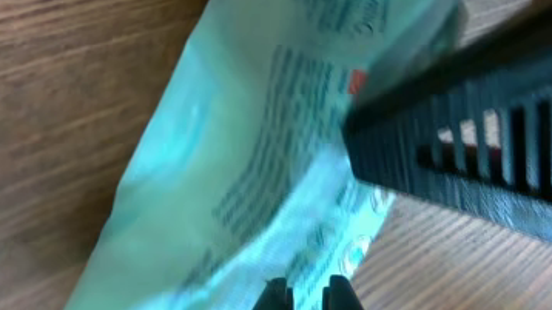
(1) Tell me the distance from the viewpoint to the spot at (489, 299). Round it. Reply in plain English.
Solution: By my estimate, the spot at (489, 299) is 25 centimetres from the camera.
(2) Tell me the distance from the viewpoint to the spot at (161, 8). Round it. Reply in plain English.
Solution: By my estimate, the spot at (161, 8) is 11 centimetres from the camera.
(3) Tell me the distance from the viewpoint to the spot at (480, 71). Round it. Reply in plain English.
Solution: By my estimate, the spot at (480, 71) is 10 centimetres from the camera.
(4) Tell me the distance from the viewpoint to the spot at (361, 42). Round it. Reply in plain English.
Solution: By my estimate, the spot at (361, 42) is 13 centimetres from the camera.
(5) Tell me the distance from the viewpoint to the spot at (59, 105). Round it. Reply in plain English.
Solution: By my estimate, the spot at (59, 105) is 11 centimetres from the camera.
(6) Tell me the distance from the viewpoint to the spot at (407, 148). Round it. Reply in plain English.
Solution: By my estimate, the spot at (407, 148) is 11 centimetres from the camera.
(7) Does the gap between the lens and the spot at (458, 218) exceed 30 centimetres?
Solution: no
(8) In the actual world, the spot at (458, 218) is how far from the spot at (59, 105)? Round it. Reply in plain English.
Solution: Taking depth into account, the spot at (458, 218) and the spot at (59, 105) are 16 centimetres apart.
